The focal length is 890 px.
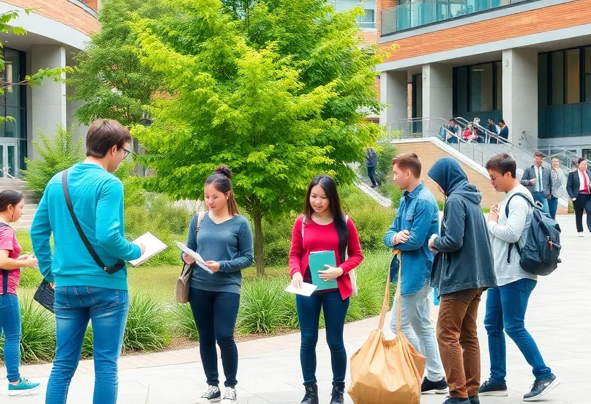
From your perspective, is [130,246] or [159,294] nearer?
[130,246]

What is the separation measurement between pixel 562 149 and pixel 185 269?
3214 cm

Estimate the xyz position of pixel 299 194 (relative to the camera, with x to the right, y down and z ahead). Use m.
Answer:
(0.07, -0.13, 14.29)

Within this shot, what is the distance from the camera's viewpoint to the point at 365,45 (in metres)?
16.8

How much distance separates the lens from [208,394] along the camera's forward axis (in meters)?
6.55

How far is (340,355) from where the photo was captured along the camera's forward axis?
638 cm

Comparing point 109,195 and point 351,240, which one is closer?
point 109,195

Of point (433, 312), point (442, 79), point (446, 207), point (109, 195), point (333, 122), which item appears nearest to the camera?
point (109, 195)

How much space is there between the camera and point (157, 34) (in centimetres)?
1505

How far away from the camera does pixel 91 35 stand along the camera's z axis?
41.7m

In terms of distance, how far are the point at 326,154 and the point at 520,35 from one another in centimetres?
2411

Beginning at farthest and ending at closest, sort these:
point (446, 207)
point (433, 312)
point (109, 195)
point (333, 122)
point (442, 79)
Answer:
1. point (442, 79)
2. point (333, 122)
3. point (433, 312)
4. point (446, 207)
5. point (109, 195)

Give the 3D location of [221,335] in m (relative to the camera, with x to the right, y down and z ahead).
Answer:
(-0.54, 0.97, 6.46)

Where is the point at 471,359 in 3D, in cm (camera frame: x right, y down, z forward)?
(124, 111, 630)

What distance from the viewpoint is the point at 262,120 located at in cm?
1353

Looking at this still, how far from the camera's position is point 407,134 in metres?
42.0

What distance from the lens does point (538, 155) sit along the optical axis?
66.1 feet

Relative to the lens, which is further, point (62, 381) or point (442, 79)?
point (442, 79)

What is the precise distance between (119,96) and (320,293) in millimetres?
34931

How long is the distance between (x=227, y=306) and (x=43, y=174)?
85.4ft

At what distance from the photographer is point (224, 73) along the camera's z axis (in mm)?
14431

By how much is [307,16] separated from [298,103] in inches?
100

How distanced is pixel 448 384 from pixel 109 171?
110 inches
